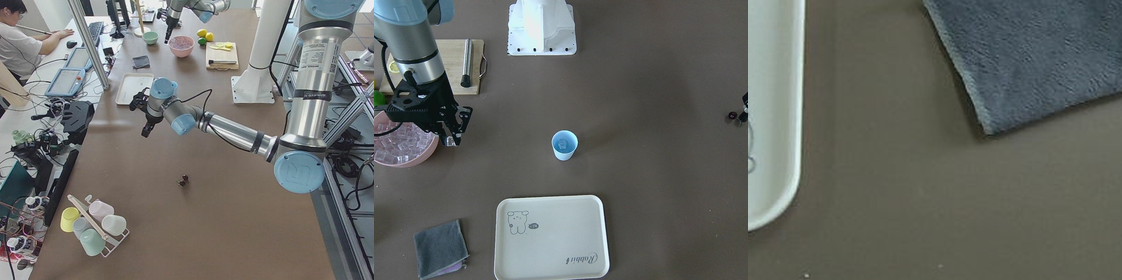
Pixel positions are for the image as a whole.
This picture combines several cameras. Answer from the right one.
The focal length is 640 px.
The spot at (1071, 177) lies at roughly 38.6 cm from the camera.
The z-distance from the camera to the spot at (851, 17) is 44.4 cm.
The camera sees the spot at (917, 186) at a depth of 39.8 cm.
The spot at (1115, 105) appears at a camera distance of 39.4 cm.
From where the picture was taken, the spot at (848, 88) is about 42.6 cm away.
